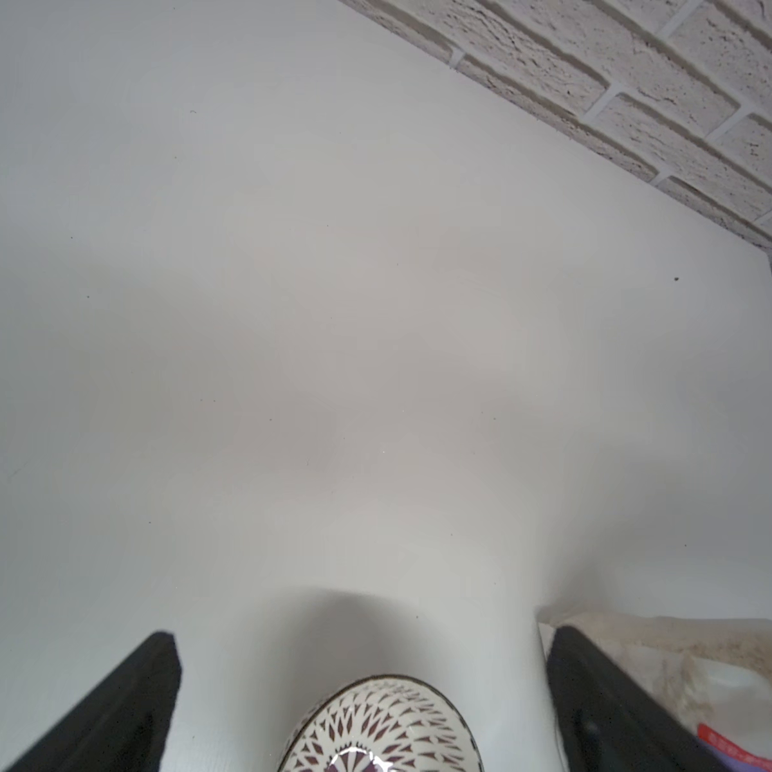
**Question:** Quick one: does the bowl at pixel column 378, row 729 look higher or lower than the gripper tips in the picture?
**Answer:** Lower

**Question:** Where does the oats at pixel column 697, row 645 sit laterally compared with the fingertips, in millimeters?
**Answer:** 184 millimeters right

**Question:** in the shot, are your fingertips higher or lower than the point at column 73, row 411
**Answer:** Lower

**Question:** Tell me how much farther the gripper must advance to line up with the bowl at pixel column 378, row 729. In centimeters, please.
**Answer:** Approx. 7.0 centimeters

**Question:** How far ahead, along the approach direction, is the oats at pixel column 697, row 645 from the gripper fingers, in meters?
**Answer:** Approx. 0.094 meters

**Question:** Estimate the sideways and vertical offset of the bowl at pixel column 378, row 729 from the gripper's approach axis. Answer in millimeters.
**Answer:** 5 millimeters right, 169 millimeters down

